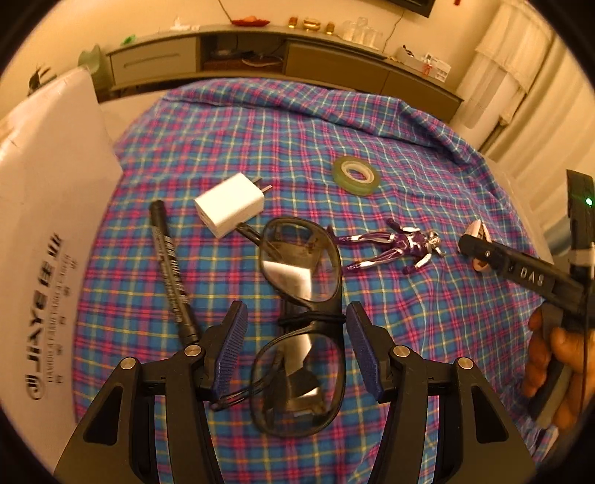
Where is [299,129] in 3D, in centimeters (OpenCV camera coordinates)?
(0.6, -13.6, 24.2)

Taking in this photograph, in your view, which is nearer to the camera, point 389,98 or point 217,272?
point 217,272

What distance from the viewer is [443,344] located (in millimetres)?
144

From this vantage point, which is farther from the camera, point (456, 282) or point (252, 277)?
point (456, 282)

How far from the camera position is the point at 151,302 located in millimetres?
129

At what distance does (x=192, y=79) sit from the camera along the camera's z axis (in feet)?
3.69

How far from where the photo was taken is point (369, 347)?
76mm

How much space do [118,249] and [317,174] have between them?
185mm

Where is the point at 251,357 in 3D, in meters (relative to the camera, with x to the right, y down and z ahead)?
(-0.026, 0.066, 0.124)

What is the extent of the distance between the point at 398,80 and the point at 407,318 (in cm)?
141.3

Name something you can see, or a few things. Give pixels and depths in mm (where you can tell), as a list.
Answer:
- glasses (299, 319)
- white box (48, 230)
- white charger (230, 210): 149 mm
- low cabinet (260, 56): 1053 mm
- black marker (172, 272): 131 mm
- tape roll (356, 174): 214 mm

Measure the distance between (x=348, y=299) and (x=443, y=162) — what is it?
279mm

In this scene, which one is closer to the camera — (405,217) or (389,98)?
(405,217)

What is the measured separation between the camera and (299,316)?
4.75 inches

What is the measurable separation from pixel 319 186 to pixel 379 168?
85 mm

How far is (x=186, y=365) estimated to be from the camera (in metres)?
0.07

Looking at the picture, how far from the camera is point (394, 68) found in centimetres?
92.1

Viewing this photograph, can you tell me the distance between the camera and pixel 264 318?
13.8cm
